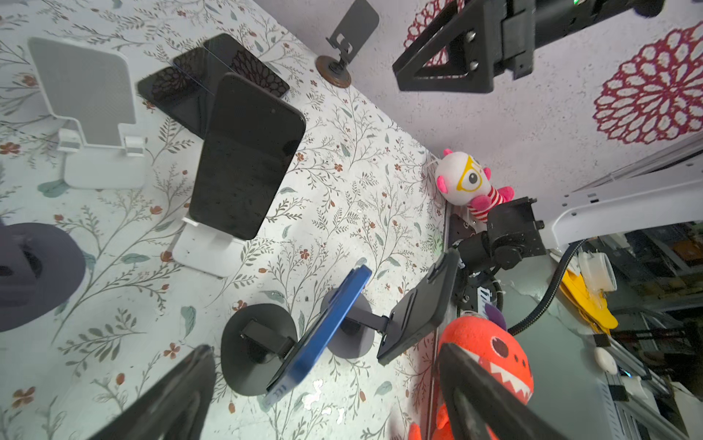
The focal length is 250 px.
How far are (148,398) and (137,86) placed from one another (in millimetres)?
390

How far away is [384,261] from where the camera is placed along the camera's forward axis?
0.405 meters

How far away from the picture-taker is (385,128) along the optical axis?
23.18 inches

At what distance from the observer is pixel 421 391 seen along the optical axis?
33.4cm

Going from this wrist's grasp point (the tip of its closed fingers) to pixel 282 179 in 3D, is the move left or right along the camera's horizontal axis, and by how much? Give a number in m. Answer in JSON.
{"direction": "left", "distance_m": 0.044}

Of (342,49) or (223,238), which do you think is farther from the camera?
(342,49)

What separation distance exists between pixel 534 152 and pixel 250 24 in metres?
0.724

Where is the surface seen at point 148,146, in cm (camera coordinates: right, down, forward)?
(-22.6, -8.3, 30.5)

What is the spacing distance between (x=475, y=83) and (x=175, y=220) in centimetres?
32.9

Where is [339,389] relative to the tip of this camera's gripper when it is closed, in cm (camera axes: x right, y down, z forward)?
(1.2, 13.6, 19.2)

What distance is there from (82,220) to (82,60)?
0.449 feet

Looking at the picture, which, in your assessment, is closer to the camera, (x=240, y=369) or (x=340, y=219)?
(x=240, y=369)

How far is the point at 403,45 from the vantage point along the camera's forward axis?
0.568 m

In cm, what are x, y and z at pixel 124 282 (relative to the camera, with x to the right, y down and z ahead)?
(-19.8, 5.8, 23.7)

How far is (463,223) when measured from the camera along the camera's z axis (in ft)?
1.798

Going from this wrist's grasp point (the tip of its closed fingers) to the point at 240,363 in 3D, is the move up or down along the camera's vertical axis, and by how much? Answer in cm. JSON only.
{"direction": "down", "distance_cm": 8.8}

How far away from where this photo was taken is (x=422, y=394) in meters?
0.333

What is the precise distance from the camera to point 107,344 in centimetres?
21.3

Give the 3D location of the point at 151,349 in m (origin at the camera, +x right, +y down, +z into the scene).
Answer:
(-0.163, 0.113, 0.225)

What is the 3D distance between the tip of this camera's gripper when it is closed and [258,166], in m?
0.170

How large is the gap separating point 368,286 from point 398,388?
0.414 ft

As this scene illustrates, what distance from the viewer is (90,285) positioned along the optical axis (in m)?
0.225

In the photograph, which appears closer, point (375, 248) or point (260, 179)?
point (260, 179)

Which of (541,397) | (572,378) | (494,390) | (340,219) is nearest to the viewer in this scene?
(494,390)

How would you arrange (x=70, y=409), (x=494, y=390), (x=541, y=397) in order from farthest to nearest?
(x=541, y=397) → (x=70, y=409) → (x=494, y=390)

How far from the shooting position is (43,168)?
9.67 inches

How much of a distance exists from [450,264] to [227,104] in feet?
0.695
